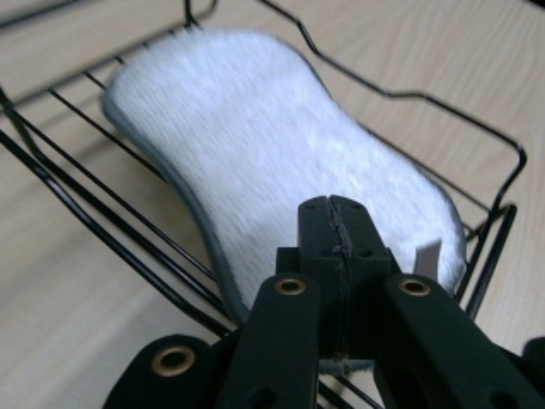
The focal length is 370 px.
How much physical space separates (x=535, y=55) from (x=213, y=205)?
0.353 meters

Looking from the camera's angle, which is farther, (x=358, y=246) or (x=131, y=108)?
(x=131, y=108)

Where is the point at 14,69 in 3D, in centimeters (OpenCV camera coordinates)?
(-14.7, -7.7, 21.9)

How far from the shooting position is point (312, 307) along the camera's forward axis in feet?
0.214

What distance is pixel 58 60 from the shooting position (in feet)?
0.749

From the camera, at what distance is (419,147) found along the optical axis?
0.233m

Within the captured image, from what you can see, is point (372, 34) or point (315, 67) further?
point (372, 34)

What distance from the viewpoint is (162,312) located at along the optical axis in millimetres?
156

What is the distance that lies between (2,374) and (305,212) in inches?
4.98

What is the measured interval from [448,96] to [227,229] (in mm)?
223

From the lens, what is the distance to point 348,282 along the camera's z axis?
3.10 inches

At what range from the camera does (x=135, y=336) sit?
0.491 feet

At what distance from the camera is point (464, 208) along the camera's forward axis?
20.9 cm

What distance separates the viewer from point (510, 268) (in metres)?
0.192

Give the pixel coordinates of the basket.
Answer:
(45, 179)

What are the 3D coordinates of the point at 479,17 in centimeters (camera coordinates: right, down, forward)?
(20.0, -18.0, 34.2)

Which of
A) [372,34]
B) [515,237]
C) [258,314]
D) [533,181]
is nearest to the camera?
[258,314]

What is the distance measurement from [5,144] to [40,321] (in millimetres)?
69
